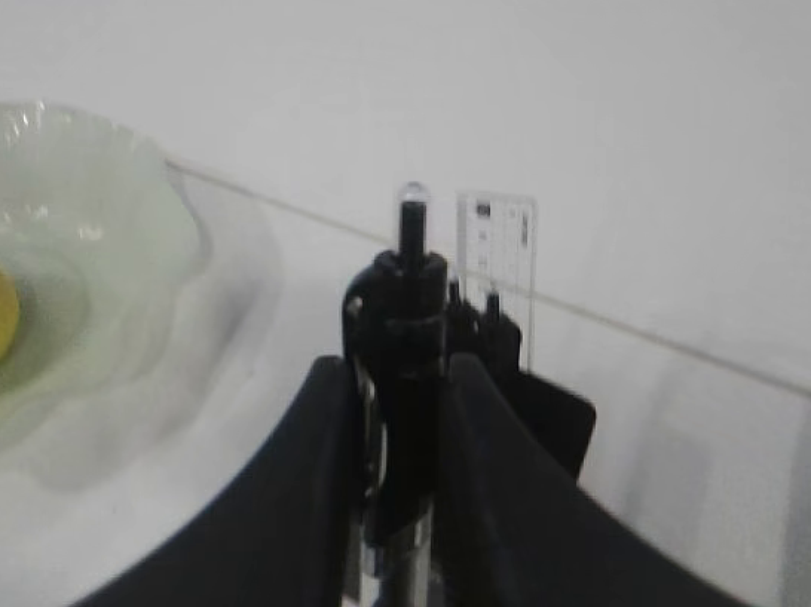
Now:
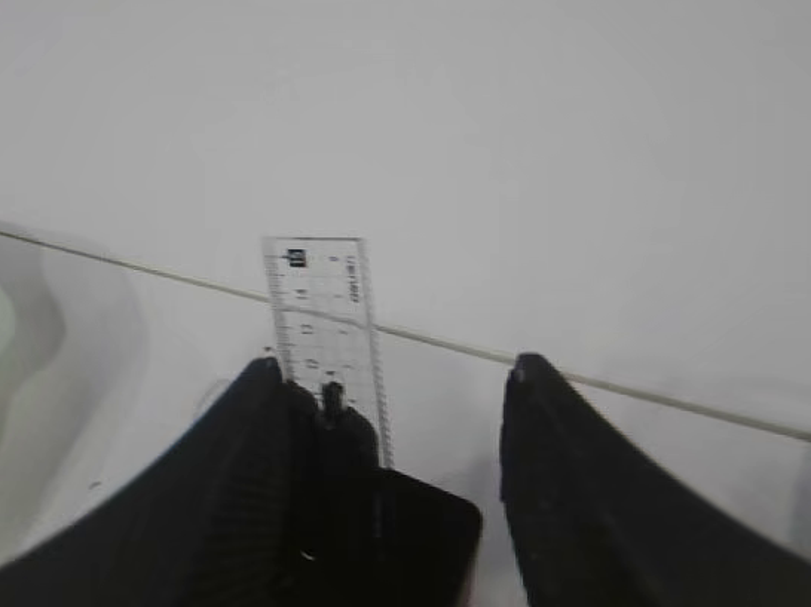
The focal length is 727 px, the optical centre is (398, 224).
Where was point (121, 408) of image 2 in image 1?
[260, 312]
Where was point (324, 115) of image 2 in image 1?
[421, 84]
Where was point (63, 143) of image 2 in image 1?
[194, 83]
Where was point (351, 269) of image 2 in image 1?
[524, 221]
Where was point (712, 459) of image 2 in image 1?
[735, 404]
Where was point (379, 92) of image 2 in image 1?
[470, 69]
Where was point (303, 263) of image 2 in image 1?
[488, 212]
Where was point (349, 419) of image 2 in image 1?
[502, 330]
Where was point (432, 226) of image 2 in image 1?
[515, 193]
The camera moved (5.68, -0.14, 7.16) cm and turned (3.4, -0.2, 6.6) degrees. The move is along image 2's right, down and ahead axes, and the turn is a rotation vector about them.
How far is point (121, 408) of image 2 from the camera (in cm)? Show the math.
In image 1: (260, 312)
Lens distortion: small
Corrected for the turn = (260, 312) rotated by (-3.4, 0.2, -6.6) degrees = (275, 371)
Shift in x = 275 − 121 = 154 px
Pixels from centre = 275 − 398 = -123 px
Depth = (focal length × move right − pixels from centre × move ahead) / shift = (727 × 5.68 − (-123) × 7.16) / 154 = (4129.36 − (-880.68)) / 154 = 5010.04 / 154 = 32.5 cm
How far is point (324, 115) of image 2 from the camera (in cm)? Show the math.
In image 1: (421, 84)
Lens distortion: small
Corrected for the turn = (421, 84) rotated by (-3.4, 0.2, -6.6) degrees = (410, 126)
Shift in x = 410 − 324 = 86 px
Pixels from centre = 410 − 398 = 12 px
Depth = (focal length × move right − pixels from centre × move ahead) / shift = (727 × 5.68 − 12 × 7.16) / 86 = (4129.36 − 85.92) / 86 = 4043.44 / 86 = 47.0 cm
